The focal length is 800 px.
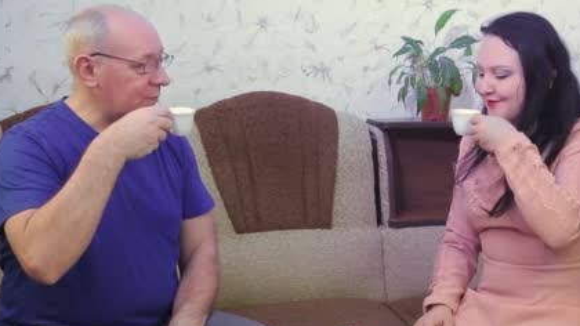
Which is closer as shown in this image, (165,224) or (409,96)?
(165,224)

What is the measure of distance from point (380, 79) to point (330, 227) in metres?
0.65

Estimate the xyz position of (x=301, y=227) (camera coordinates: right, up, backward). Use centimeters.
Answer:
(4, -21, -261)

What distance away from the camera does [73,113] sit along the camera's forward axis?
1814mm

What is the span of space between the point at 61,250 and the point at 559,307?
42.3 inches

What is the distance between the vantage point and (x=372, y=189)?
2.71 meters

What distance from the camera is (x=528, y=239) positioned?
1.83 meters

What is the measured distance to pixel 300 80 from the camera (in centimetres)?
291

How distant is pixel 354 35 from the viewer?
9.63 feet

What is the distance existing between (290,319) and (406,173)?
820mm

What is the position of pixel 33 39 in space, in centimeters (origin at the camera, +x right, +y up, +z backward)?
(-82, 40, -265)

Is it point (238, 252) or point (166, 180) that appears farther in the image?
point (238, 252)

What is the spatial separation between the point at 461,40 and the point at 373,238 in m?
0.77

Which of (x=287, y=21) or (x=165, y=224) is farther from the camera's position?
(x=287, y=21)

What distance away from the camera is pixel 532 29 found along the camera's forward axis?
1864mm

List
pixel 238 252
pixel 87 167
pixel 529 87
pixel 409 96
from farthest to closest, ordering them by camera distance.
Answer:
pixel 409 96, pixel 238 252, pixel 529 87, pixel 87 167

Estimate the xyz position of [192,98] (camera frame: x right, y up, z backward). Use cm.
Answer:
(-34, 22, -281)

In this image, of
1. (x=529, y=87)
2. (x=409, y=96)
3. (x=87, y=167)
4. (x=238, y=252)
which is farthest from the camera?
(x=409, y=96)

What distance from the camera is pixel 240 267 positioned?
8.25 ft

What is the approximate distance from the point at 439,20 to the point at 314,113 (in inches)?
23.1

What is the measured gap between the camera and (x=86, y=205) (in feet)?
5.07

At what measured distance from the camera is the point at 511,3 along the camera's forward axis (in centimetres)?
306

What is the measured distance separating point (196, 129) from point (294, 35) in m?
0.55
